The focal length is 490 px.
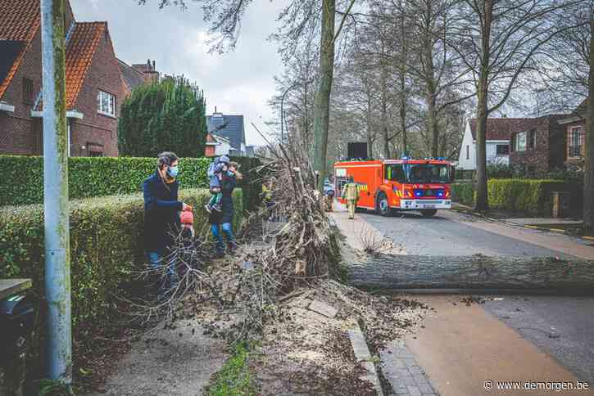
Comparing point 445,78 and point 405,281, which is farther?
point 445,78

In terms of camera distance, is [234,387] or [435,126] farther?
[435,126]

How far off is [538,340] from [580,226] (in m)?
13.8

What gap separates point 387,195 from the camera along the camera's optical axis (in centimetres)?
2167

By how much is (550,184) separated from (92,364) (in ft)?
75.0

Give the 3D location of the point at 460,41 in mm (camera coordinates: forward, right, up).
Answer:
(22281, 7479, 7197)

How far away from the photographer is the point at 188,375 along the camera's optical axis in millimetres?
4031

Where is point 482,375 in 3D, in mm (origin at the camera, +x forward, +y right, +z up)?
(4664, 1778, -1711)

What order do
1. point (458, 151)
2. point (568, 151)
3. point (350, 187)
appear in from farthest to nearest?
point (458, 151) > point (568, 151) > point (350, 187)

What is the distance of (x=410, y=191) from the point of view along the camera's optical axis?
20578 mm

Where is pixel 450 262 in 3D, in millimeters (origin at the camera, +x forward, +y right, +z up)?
(7598, 2396, -1006)

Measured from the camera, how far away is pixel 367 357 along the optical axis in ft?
15.2

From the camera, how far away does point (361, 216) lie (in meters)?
22.5

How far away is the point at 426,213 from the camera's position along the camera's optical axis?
2277 centimetres

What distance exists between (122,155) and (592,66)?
15747 mm

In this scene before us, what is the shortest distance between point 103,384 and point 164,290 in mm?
2265

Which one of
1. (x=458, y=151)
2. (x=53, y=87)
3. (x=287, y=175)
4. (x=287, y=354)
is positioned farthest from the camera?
(x=458, y=151)

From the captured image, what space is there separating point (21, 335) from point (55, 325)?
647 mm

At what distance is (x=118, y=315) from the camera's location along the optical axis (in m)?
5.44

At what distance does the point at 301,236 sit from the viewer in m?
6.41

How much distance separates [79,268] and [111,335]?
3.43ft

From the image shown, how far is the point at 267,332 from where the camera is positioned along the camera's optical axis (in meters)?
5.20

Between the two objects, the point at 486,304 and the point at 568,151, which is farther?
the point at 568,151
